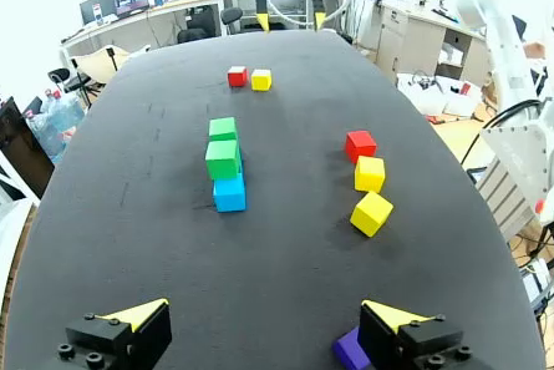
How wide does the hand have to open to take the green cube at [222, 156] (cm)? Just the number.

3.4

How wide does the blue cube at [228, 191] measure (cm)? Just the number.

3.2

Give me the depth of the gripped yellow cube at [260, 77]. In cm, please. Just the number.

42.9

